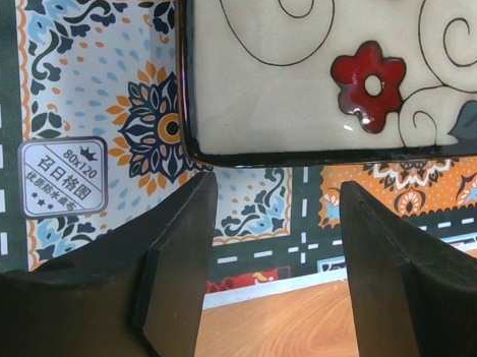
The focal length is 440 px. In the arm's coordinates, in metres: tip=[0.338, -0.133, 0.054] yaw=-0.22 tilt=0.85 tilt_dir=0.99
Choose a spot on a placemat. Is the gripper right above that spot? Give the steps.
Placemat: at (8, 77)
Spot straight below the gripper: (241, 169)
Gap right in the image ≈ -0.085 m
Gap up in the image ≈ 0.035 m
Image right, in the arm's axes = (cos(yaw), sin(yaw)) = (cos(-0.22), sin(-0.22)) = (0.976, -0.218)
Image up, in the arm's axes = (-sin(yaw), cos(yaw)) = (0.218, 0.976)
Move = gap right · image right + gap up · image up = -0.085 · (0.976, -0.218) + 0.035 · (0.218, 0.976) = (-0.075, 0.053) m
New position = tip + move = (0.338, -0.133) + (-0.075, 0.053) = (0.263, -0.080) m
Distance to move = √((-0.075)² + 0.053²) = 0.092 m
Lined up (within 0.02 m)? 0.092 ≥ 0.02, so no
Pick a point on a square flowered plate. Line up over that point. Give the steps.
Square flowered plate: at (382, 6)
Spot straight below the gripper: (241, 169)
Gap right in the image ≈ 0.060 m
Gap up in the image ≈ 0.071 m
Image right, in the arm's axes = (cos(yaw), sin(yaw)) = (cos(-0.22), sin(-0.22)) = (0.976, -0.218)
Image up, in the arm's axes = (-sin(yaw), cos(yaw)) = (0.218, 0.976)
Move = gap right · image right + gap up · image up = 0.060 · (0.976, -0.218) + 0.071 · (0.218, 0.976) = (0.074, 0.056) m
New position = tip + move = (0.338, -0.133) + (0.074, 0.056) = (0.412, -0.077) m
Distance to move = √(0.074² + 0.056²) = 0.093 m
Lined up to begin with (within 0.02 m)? 0.093 ≥ 0.02, so no
